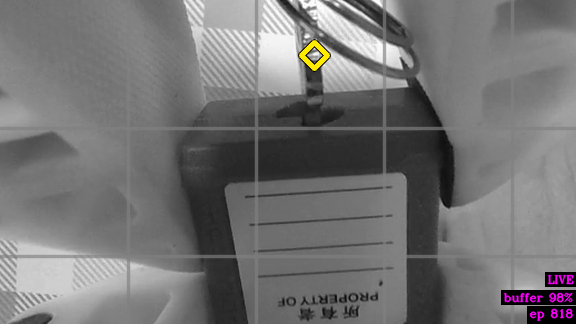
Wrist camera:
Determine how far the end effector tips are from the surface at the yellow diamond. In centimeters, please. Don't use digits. Five centimetres.
